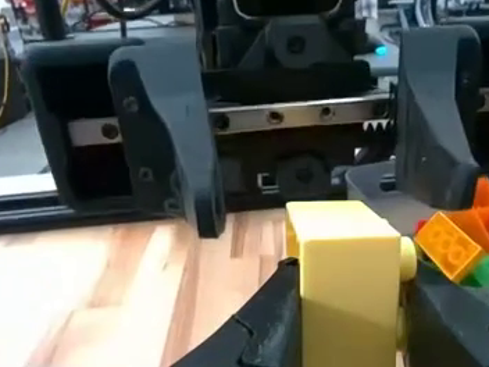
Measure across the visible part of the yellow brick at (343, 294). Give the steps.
Actual size: about 1.9 cm
Edges: (301, 296), (397, 293)
Apparent size = sqrt((397 - 301)^2 + (296 - 293)^2) = 96 px
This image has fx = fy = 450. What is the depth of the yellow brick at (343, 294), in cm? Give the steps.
Depth = focal length * actual size / apparent size = 450 * 1.9 / 96 = 8.9 cm
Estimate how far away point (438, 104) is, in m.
0.128
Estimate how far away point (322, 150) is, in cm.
18.5
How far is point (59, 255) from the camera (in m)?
0.458
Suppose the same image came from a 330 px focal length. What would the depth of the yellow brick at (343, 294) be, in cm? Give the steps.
Depth = focal length * actual size / apparent size = 330 * 1.9 / 96 = 6.5 cm
